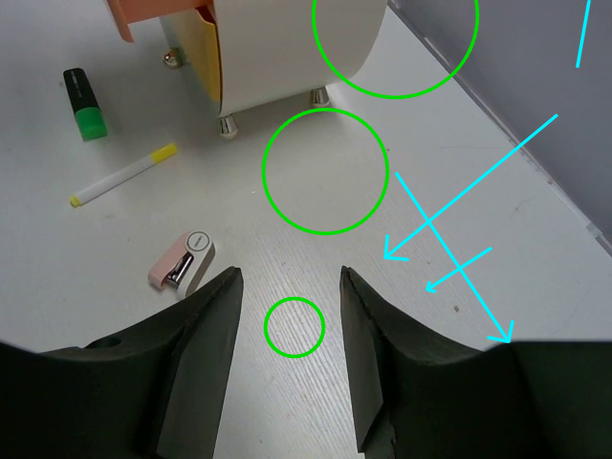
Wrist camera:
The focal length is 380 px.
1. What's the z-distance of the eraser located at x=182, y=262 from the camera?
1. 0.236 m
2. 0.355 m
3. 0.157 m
2
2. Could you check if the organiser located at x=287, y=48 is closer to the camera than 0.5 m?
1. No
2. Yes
2
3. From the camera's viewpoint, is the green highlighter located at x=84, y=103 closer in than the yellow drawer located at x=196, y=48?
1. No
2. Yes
1
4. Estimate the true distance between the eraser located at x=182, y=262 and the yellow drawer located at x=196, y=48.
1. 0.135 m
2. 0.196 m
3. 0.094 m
2
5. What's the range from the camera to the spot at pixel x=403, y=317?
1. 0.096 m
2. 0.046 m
1
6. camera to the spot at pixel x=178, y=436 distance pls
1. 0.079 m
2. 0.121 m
1
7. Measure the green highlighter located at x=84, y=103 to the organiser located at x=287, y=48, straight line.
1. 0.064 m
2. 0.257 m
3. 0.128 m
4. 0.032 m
2
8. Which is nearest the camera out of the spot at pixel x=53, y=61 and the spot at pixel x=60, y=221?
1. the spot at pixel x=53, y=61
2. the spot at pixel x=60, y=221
2
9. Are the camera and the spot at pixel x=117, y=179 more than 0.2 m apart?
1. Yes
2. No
1
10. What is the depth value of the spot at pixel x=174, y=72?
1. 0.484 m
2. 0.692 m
1
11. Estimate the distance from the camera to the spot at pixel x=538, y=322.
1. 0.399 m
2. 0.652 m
1
